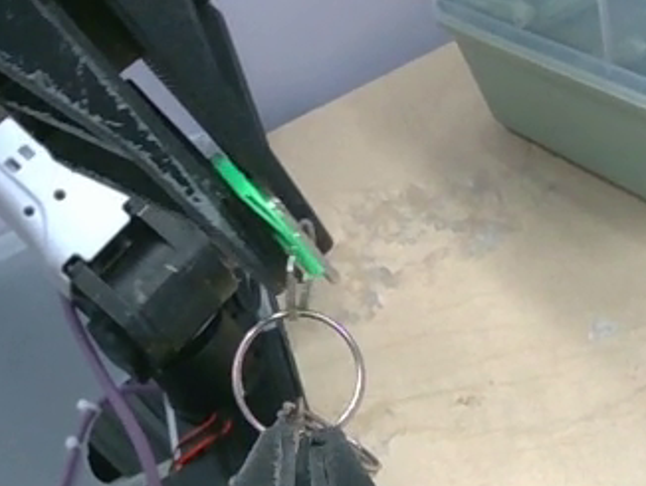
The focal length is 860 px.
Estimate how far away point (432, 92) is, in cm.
71.4
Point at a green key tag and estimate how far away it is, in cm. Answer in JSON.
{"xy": [310, 260], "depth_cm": 16.7}
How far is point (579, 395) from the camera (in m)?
0.478
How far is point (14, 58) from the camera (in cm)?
15.8
